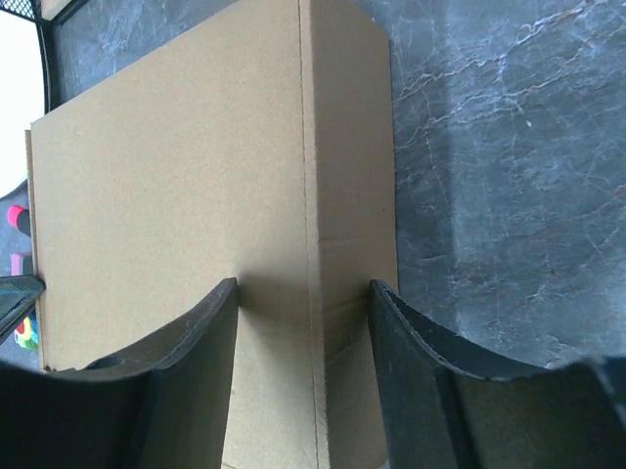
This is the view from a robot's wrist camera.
How should I move, left or right, to get my gripper in line with the red-and-black marker seen at (18, 215)?
Left
What's the forward offset of the red-and-black marker seen at (18, 215) from the fingertips along the tool axis?
22.1 cm
